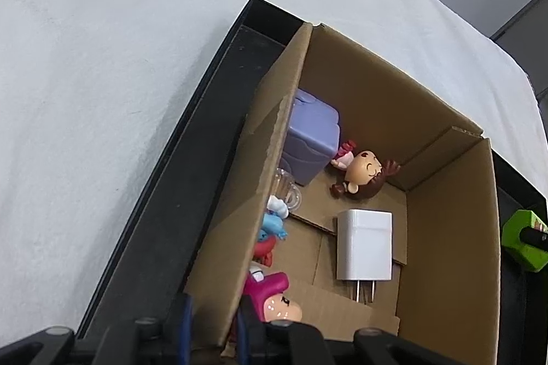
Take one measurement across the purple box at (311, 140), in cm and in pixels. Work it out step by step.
True size: about 5.5 cm
Edge pixels: (302, 184), (321, 101)
Size in pixels = sqrt((321 - 302)^2 + (184 - 101)^2) = 85 px
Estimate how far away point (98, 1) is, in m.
0.294
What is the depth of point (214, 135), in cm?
27.3
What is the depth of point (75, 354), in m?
0.085
